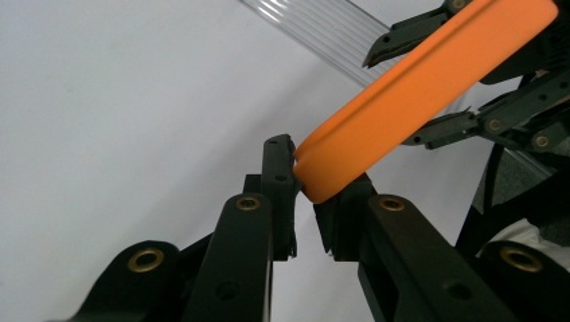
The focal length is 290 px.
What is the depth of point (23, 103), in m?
0.23
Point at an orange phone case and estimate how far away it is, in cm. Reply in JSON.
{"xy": [491, 28], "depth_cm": 7.7}
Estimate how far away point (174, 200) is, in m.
0.23
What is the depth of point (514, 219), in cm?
36.7
